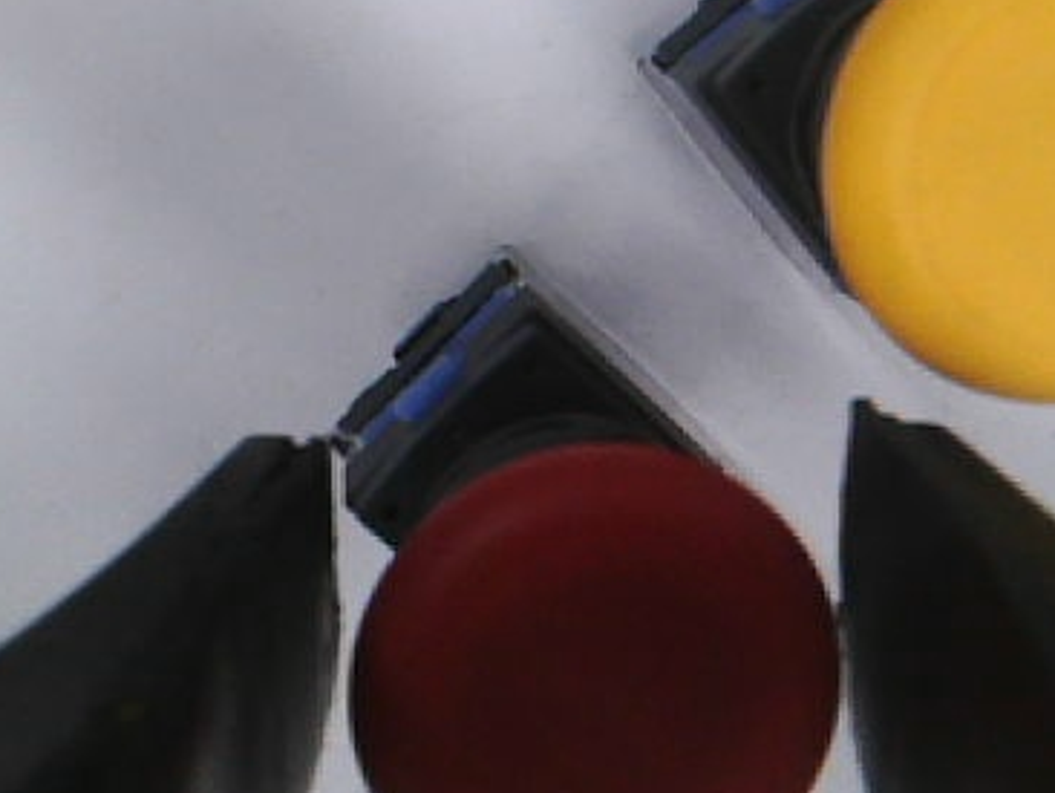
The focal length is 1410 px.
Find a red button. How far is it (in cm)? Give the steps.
Position in the image: (598, 656)
Edge pixels: (353, 686), (837, 661)
Apparent size = sqrt((837 - 353)**2 + (686 - 661)**2) = 485 px
True size ~ 3.8 cm
Distance from the camera = focal length * true size / apparent size = 1410 * 3.8 / 485 = 11.0 cm
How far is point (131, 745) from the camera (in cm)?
7.6
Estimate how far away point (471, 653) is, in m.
0.108
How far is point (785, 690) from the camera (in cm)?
11.1
